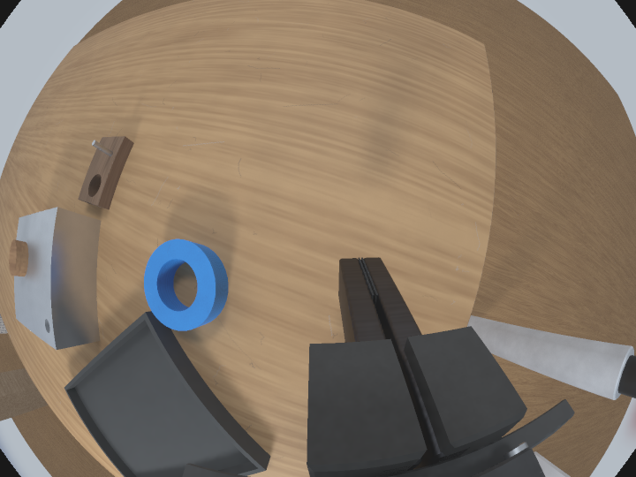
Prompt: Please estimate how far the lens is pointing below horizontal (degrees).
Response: 81

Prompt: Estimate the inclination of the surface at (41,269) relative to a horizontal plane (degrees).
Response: 0

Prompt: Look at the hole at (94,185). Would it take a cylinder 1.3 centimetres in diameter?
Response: yes

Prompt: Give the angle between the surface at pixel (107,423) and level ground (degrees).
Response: 0

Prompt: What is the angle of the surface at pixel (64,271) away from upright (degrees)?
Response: 0

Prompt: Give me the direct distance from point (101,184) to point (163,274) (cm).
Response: 11.5

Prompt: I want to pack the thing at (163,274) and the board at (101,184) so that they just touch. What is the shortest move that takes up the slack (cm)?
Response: 8.9

